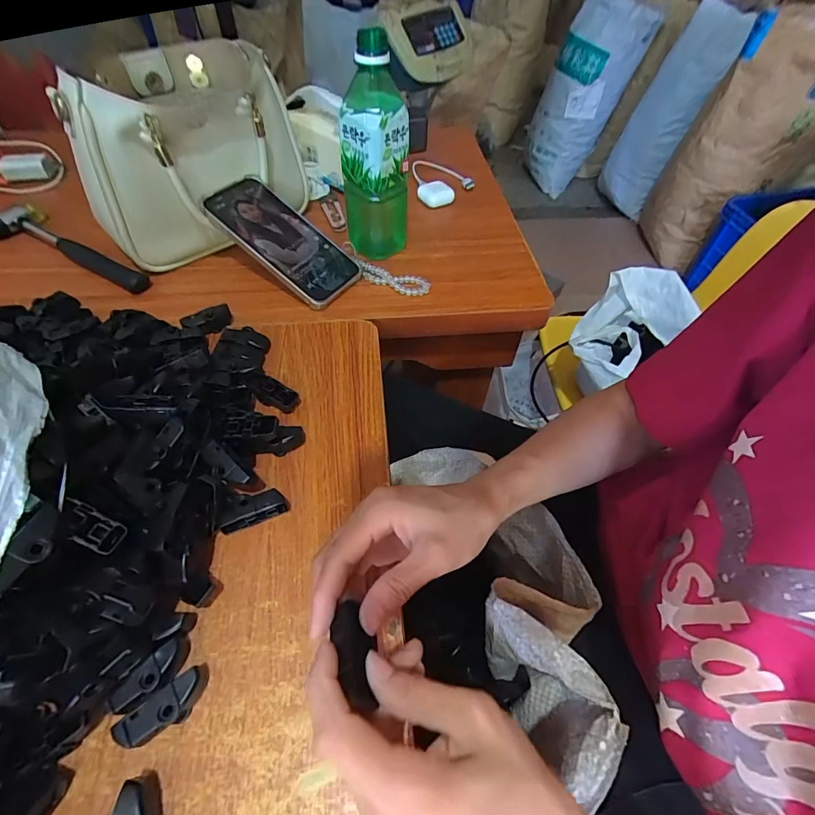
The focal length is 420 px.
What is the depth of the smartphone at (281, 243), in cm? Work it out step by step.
Edges: (219, 190), (343, 293)
Physical size across the line of sight ≈ 18.0 cm
Size in pixels = √((343 - 219)² + (293 - 190)²) = 161 px
Distance = focal length · physical size / size in pixels = 420 · 18.0 / 161 = 47.0 cm
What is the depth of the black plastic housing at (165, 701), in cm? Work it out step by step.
Edges: (112, 739), (208, 671)
Physical size across the line of sight ≈ 6.6 cm
Size in pixels = √((208 - 112)² + (739 - 671)²) = 118 px
Distance = focal length · physical size / size in pixels = 420 · 6.6 / 118 = 23.5 cm
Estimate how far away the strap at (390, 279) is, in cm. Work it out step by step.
Edges: (361, 272), (429, 290)
Physical size across the line of sight ≈ 8.1 cm
Size in pixels = √((429 - 361)² + (290 - 272)²) = 70 px
Distance = focal length · physical size / size in pixels = 420 · 8.1 / 70 = 48.6 cm
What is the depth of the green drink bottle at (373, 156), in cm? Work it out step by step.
Edges: (373, 26), (373, 259)
Physical size across the line of sight ≈ 25.4 cm
Size in pixels = 259 - 26 = 233 px
Distance = focal length · physical size / size in pixels = 420 · 25.4 / 233 = 45.8 cm
